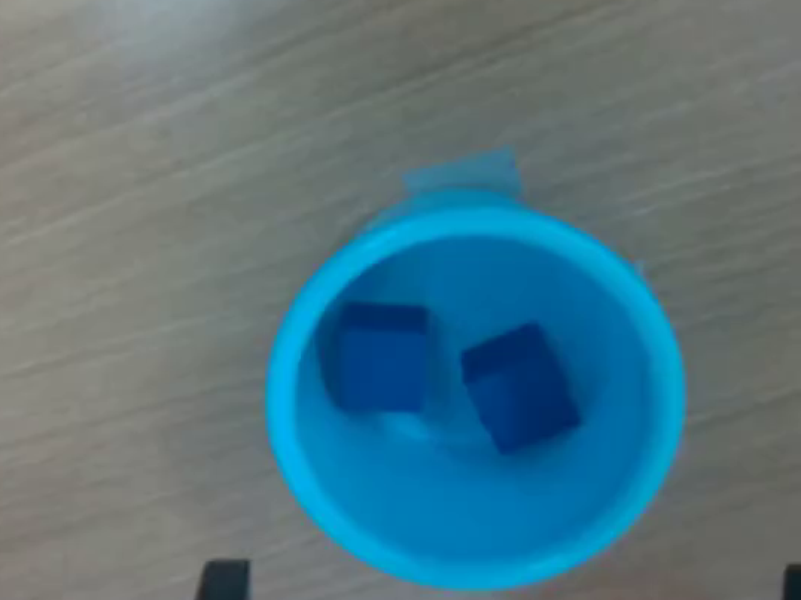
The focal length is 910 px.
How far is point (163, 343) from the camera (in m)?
0.303
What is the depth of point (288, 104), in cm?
27.7
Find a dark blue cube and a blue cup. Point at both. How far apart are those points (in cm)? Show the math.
Dark blue cube: at (514, 378), depth ≈ 26.2 cm
Blue cup: at (416, 493), depth ≈ 26.9 cm
Offset across the image ≈ 4.4 cm
Depth offset = 26.9 - 26.2 = 0.7 cm
Total distance = √(offset across the image² + depth offset²) = √(4.4² + 0.7²) = 4.5 cm
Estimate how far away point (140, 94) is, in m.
0.281
